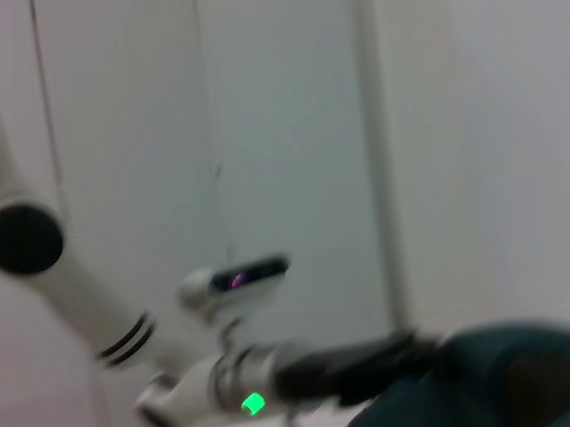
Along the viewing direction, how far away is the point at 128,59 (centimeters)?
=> Roughly 140.6 cm.
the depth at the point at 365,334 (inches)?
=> 58.1 in or so.
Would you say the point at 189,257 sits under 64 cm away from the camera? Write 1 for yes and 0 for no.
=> 0
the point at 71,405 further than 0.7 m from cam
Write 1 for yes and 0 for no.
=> 1
